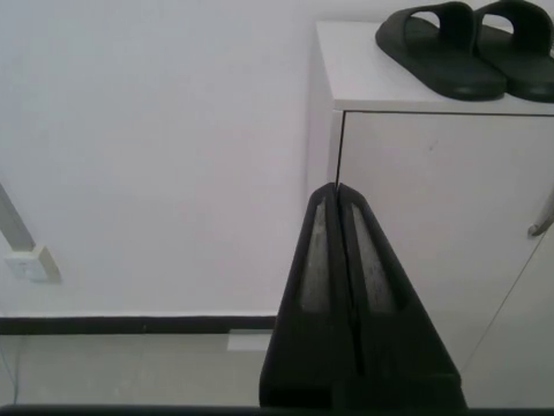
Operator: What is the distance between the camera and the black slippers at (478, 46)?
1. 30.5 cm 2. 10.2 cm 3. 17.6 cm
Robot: 1
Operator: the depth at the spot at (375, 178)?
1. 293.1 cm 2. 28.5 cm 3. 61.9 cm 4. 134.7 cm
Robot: 2
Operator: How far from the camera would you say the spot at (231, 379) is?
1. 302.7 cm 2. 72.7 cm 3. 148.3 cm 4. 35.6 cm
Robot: 2
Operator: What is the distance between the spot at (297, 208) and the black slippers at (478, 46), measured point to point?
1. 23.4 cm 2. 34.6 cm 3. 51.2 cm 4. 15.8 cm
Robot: 2
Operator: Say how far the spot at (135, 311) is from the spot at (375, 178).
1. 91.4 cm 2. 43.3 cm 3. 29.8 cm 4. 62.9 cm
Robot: 4
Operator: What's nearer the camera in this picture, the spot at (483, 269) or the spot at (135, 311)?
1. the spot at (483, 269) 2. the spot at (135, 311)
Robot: 1
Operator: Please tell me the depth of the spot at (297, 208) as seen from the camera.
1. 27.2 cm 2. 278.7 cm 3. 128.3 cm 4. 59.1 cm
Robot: 4
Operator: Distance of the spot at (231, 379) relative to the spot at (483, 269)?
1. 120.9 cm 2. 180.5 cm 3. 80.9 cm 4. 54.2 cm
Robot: 4
